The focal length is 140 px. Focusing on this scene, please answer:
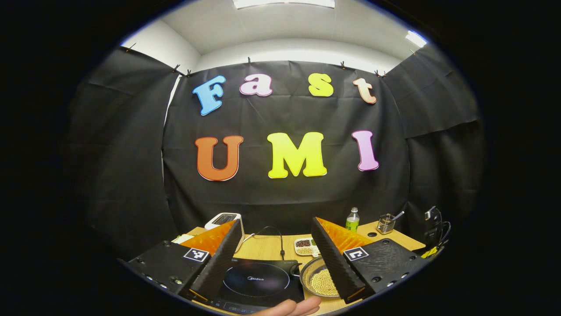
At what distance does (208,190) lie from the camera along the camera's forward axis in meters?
0.720

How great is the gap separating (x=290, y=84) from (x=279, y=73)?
14.0cm

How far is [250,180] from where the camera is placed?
0.737 metres

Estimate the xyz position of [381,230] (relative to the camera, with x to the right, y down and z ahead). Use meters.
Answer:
(0.510, 0.395, 0.467)

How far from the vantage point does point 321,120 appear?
788 mm

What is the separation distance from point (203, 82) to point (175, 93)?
246mm

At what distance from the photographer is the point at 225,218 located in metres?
0.517

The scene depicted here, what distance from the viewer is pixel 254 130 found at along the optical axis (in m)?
0.774

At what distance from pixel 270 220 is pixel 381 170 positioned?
75.2cm

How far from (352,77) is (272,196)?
114.2 cm

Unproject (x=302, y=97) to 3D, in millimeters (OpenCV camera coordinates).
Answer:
(149, -442, 793)

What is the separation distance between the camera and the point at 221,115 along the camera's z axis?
0.773m

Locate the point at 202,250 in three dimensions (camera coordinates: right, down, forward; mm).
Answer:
(-54, 73, 69)

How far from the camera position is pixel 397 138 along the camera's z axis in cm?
69.7

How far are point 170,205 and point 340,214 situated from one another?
3.545 feet

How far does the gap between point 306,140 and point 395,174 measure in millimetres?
638

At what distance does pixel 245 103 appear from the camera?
0.782m

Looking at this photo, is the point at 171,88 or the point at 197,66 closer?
the point at 171,88

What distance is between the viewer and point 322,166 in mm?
747

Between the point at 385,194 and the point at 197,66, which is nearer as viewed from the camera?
the point at 385,194
